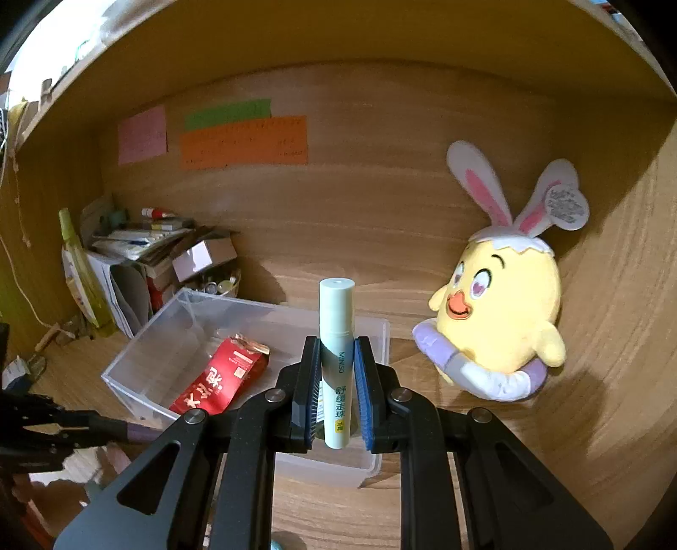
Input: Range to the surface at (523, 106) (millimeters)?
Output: 198 millimeters.
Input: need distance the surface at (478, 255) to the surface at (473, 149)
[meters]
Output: 0.118 meters.
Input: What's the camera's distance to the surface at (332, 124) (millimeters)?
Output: 271 millimeters.
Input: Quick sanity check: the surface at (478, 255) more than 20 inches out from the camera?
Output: No.
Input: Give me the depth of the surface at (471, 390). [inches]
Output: 7.6 inches.
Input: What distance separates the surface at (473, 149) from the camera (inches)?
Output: 9.0 inches.
